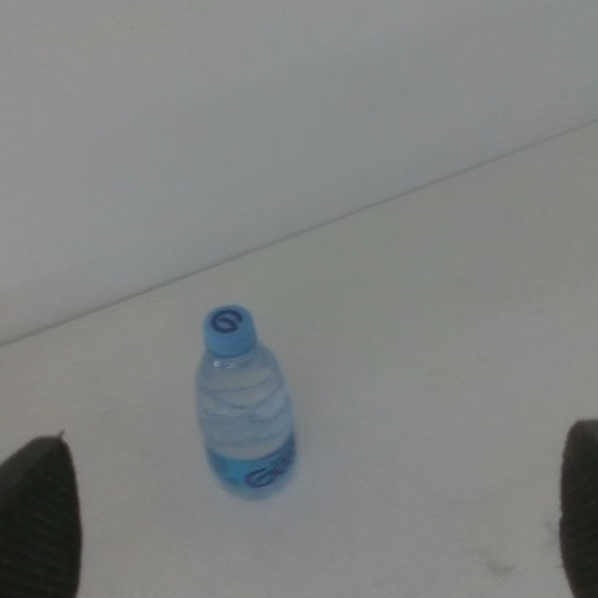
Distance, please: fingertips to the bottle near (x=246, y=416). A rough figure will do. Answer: 392 mm.
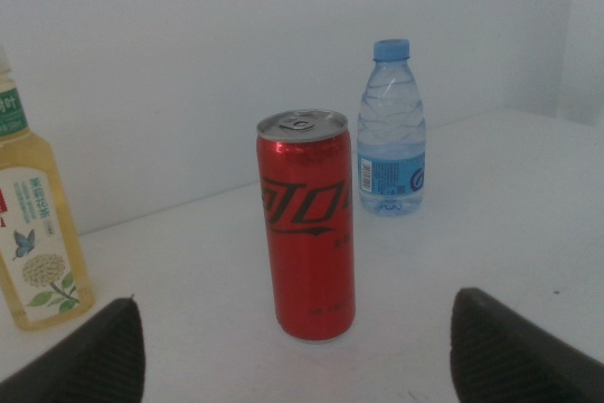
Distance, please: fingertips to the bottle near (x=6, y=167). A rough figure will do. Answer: 287 mm.
